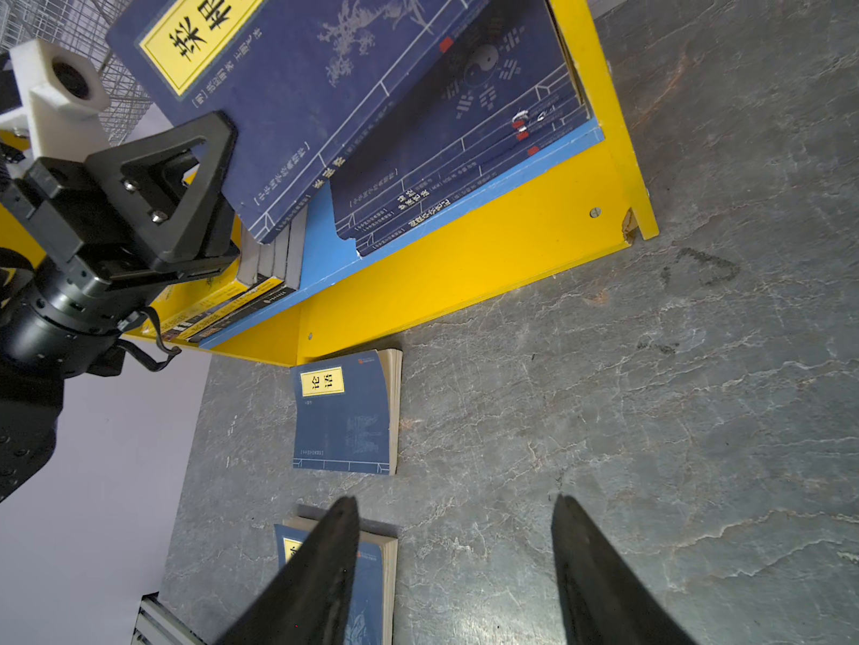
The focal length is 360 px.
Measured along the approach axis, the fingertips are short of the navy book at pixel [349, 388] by 30 centimetres.
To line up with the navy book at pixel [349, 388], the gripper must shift left.
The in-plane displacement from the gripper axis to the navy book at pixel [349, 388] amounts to 13 centimetres left and 19 centimetres down.
